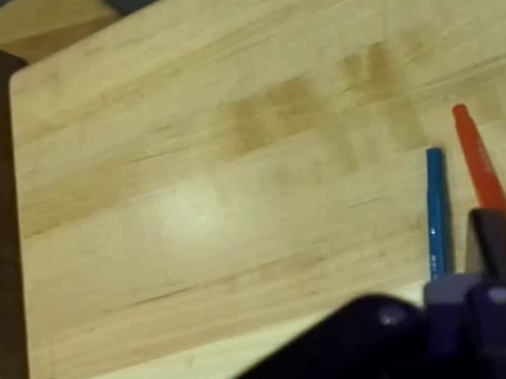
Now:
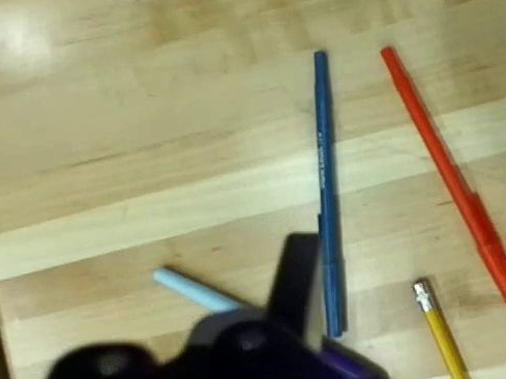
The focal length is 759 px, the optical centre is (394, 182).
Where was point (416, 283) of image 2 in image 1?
out of view
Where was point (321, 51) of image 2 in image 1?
[436, 148]
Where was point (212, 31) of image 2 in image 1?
[304, 133]
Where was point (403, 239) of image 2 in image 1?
out of view
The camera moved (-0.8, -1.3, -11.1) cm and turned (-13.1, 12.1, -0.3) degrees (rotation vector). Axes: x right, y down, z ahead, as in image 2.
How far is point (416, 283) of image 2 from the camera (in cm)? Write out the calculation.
Match in image 1: out of view, so can't triangulate
Depth ≈ 39.7 cm
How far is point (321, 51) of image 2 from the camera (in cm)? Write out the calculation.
Match in image 1: (436, 148)
Lens distortion: small
Without the rotation = (436, 148) rotated by (13.1, -12.1, 0.3) degrees = (273, -33)
Parallax in y = -33 - 51 = -84 px
Pixels from centre = -33 - 182 = -215 px
Depth = (focal length * move down - pixels from centre * move ahead) / parallax = (759 * (-1.3) - (-215) * (-11.1)) / (-84) = (-986.7 - 2386.5) / (-84) = -3373.2 / (-84) = 40.2 cm
